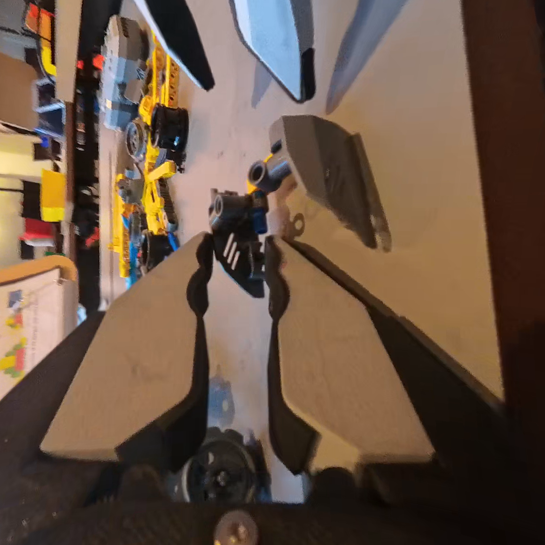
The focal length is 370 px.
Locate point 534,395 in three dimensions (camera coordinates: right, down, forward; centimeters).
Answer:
(5.3, 2.5, 8.2)

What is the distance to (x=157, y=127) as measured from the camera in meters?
0.263

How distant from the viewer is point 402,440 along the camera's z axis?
0.068 meters

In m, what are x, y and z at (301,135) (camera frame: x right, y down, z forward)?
(0.007, -0.038, 0.106)

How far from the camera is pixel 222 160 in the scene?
20.4cm

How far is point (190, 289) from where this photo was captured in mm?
100

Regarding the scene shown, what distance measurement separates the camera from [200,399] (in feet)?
0.241

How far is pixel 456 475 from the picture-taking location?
63 mm

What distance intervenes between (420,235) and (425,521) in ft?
0.207

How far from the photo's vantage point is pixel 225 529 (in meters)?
0.051

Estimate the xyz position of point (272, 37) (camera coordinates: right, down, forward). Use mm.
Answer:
(-1, -65, 105)

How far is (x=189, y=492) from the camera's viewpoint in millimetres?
144

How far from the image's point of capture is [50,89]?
1.809 metres

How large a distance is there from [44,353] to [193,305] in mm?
551
